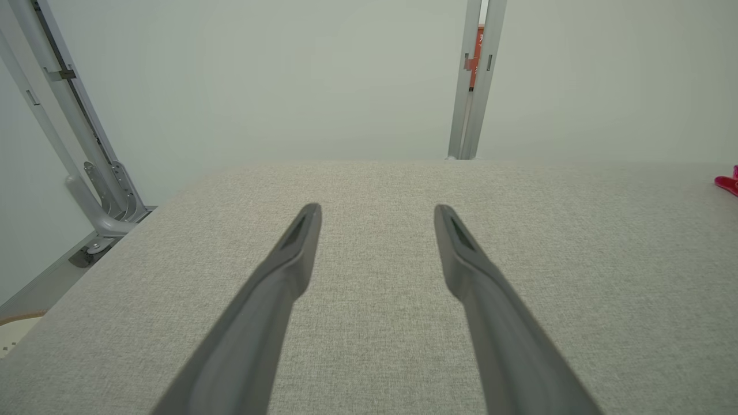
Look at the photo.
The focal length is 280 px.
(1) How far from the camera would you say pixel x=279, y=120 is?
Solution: Pixel x=279, y=120 sits 0.746 m from the camera.
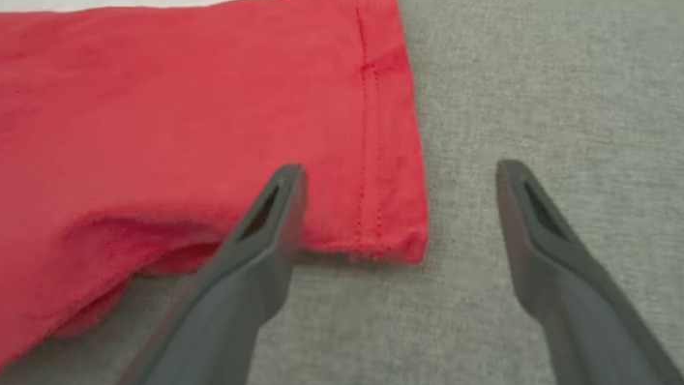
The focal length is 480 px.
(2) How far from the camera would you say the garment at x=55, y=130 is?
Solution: The garment at x=55, y=130 sits 0.167 m from the camera.
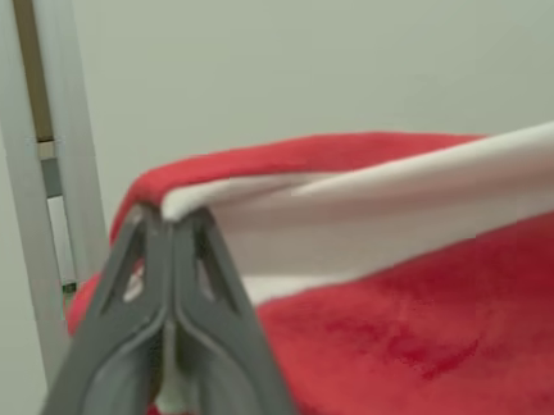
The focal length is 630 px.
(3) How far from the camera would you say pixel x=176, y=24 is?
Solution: Pixel x=176, y=24 sits 0.633 m from the camera.
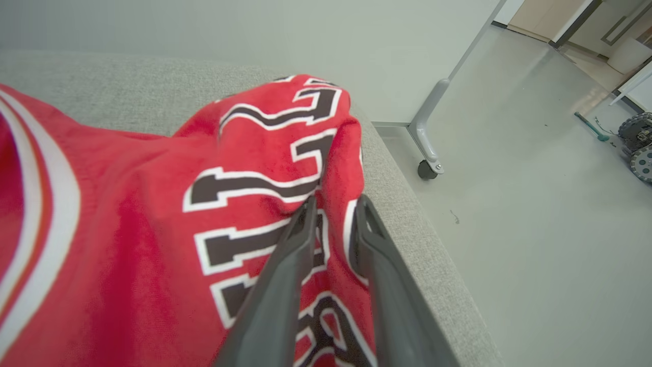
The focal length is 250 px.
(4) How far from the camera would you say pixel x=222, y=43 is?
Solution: Pixel x=222, y=43 sits 0.469 m from the camera.
